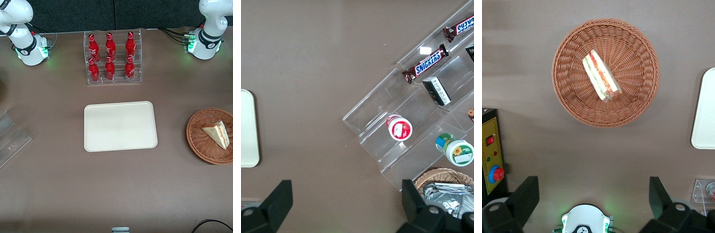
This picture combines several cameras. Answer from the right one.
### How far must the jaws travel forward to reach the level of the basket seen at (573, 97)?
roughly 16.6 in

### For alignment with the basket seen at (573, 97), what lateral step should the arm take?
left: 3.7 in

